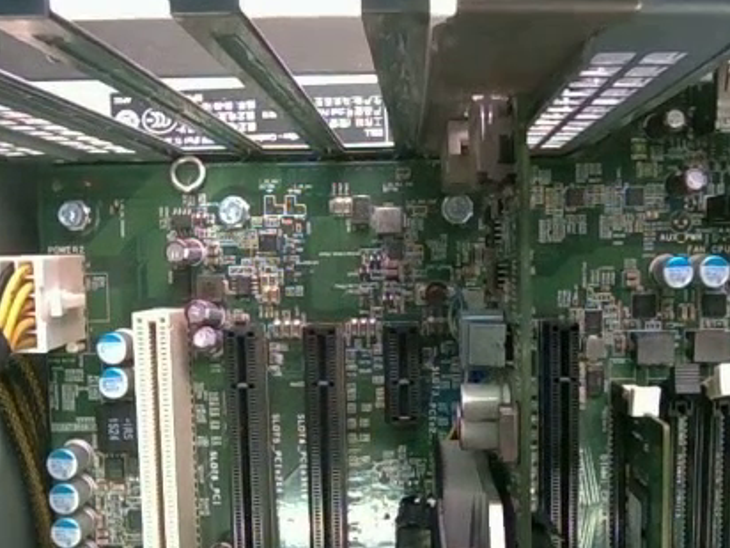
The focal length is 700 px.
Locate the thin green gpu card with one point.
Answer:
(488, 403)

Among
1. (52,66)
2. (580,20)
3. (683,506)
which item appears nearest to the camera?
(580,20)

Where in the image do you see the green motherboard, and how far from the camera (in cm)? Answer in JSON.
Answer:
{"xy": [307, 279], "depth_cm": 18.6}

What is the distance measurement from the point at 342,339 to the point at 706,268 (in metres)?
0.095

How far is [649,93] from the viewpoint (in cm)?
10.9

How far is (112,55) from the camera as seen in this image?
0.096m

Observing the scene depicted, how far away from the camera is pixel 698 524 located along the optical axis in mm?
176

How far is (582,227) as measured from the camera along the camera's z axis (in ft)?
0.590

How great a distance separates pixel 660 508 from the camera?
152 millimetres

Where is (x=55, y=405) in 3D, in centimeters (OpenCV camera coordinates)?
(-8.2, 3.5, 19.1)

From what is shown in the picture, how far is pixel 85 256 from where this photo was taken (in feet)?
0.624

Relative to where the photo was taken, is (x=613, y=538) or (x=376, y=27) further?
(x=613, y=538)

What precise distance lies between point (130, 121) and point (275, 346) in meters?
0.070

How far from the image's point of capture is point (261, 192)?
7.35 inches

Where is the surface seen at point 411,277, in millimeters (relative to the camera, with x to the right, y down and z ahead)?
(13, 1, 184)

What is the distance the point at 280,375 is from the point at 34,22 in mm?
119

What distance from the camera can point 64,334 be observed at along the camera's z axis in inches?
7.04

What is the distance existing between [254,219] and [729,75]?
0.123 meters

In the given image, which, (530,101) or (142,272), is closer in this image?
(530,101)
